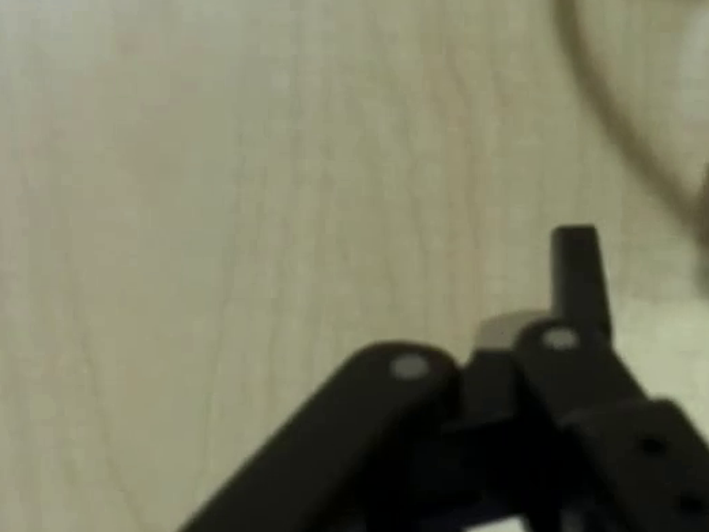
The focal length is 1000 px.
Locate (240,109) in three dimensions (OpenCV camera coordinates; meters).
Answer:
(-0.026, -0.037, 0.244)

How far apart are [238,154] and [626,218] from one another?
95 millimetres

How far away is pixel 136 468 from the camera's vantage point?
284 millimetres

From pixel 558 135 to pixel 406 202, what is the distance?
4.1 cm

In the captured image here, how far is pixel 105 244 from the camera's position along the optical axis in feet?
0.858

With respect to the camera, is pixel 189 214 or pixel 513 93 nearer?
pixel 513 93

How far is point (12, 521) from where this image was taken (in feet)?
0.968

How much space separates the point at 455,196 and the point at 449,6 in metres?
0.046

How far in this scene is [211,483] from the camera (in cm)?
28.3

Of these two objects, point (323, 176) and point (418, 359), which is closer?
point (418, 359)

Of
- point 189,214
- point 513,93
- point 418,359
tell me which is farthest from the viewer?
point 189,214

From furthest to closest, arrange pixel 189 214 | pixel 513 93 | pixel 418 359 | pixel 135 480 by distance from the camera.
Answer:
pixel 135 480 → pixel 189 214 → pixel 513 93 → pixel 418 359

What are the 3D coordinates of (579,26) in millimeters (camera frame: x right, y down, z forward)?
(51, -55, 223)

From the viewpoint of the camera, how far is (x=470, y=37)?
0.228m

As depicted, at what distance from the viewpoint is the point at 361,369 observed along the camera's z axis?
12.1cm

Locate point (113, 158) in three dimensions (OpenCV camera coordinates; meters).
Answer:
(-0.056, -0.026, 0.253)

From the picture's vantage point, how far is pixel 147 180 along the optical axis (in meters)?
0.254

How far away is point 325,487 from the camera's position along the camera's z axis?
101mm

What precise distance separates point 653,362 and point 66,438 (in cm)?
15.4

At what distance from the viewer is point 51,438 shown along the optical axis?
0.932 feet

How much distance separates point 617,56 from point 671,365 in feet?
0.271

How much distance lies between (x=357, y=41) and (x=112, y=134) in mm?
63

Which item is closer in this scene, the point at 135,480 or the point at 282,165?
the point at 282,165
